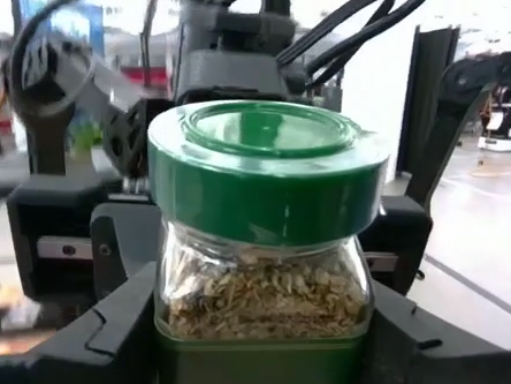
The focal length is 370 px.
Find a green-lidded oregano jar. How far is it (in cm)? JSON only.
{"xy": [268, 167], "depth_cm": 5.5}
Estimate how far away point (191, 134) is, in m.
0.065
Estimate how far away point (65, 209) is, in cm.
15.5
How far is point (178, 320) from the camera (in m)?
0.067
